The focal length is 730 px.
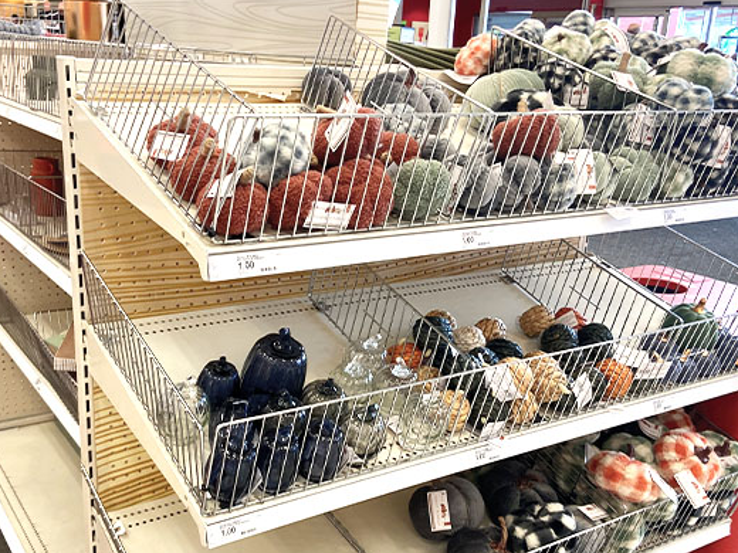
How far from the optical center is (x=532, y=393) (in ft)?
4.61

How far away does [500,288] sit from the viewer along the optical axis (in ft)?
6.57

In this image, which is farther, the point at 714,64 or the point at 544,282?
the point at 544,282

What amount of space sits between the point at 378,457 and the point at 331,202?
0.46 m

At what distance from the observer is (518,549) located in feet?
4.84

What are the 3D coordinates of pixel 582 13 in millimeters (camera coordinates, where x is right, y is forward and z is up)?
(531, 1794, 654)

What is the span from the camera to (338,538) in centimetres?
157

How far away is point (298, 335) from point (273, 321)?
0.07m

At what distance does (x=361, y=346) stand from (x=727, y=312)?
1077mm

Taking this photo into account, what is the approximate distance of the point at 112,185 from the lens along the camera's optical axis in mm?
1199

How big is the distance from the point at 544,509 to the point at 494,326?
1.35 ft

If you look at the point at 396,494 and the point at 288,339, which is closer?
the point at 288,339

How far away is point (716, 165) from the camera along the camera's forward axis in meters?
1.51

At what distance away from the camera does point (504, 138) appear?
1310 millimetres

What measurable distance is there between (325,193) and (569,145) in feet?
1.84

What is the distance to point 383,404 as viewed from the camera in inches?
52.1

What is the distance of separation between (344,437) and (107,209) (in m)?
0.64

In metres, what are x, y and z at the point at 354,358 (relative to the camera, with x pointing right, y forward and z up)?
(-0.03, 1.42, -0.16)

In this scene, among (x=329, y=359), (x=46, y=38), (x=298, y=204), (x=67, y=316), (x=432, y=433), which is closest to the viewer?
(x=298, y=204)

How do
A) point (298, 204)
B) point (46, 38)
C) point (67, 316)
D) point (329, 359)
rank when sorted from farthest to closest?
point (67, 316) > point (46, 38) > point (329, 359) > point (298, 204)

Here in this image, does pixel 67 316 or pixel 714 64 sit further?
pixel 67 316

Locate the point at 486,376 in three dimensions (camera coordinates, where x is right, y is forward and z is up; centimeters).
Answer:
(21, 133, -18)

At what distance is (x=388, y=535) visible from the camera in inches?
62.1
